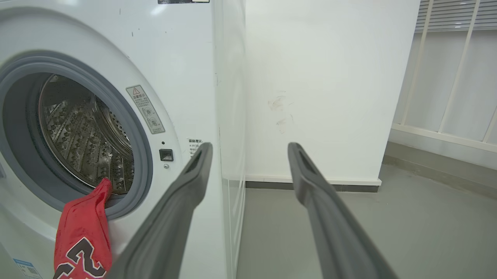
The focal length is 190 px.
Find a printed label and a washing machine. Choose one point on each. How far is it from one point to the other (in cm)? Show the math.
Printed label: at (135, 90), depth ≈ 29.9 cm
Washing machine: at (123, 68), depth ≈ 28.5 cm
Offset across the image ≈ 3.3 cm
Depth offset = 29.9 - 28.5 = 1.4 cm
Total distance = sqrt(offset across the image^2 + depth offset^2) = sqrt(3.3^2 + 1.4^2) = 3.6 cm
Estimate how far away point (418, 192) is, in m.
0.975
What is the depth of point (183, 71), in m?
0.264
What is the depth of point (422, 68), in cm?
117.6
